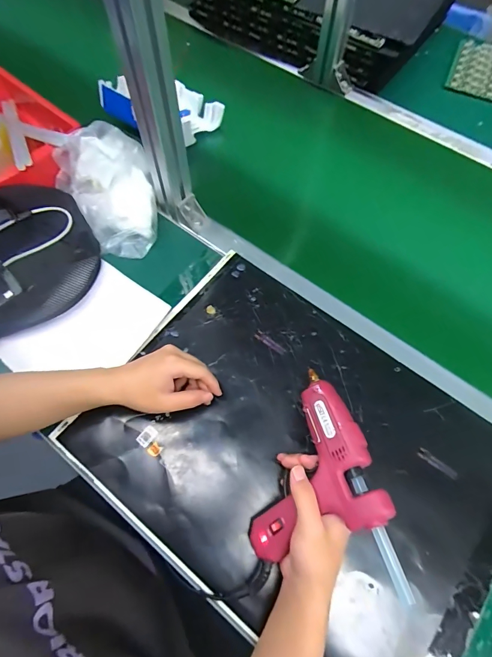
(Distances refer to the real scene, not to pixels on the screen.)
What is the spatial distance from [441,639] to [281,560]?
188 millimetres

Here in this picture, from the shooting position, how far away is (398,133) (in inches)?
27.55

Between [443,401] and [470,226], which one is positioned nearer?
[443,401]

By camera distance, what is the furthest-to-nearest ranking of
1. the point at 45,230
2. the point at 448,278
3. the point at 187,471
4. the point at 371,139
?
the point at 448,278
the point at 371,139
the point at 45,230
the point at 187,471

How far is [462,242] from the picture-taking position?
0.783m

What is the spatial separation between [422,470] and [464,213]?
0.562 meters

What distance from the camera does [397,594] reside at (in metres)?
0.392

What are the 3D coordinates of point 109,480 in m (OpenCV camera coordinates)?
(-0.165, 0.183, 0.440)

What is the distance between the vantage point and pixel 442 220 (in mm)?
770

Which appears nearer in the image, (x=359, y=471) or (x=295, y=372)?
(x=359, y=471)

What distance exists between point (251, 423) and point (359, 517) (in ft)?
0.571

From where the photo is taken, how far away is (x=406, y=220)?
0.781 m

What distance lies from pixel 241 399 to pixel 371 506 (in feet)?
0.671

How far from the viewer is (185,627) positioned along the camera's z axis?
496mm

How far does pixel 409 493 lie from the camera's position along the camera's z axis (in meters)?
0.439

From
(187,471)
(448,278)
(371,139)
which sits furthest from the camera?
(448,278)

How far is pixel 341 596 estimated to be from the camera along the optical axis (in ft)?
1.284

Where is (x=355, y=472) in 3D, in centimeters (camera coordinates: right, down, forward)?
(10.5, 13.8, 35.1)

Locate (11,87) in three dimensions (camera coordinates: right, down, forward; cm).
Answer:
(-41.9, -43.1, 65.3)

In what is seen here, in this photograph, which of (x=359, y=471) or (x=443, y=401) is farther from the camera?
(x=443, y=401)

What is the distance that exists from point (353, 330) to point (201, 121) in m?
0.481

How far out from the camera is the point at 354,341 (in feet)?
1.670

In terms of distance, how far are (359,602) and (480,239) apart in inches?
28.20
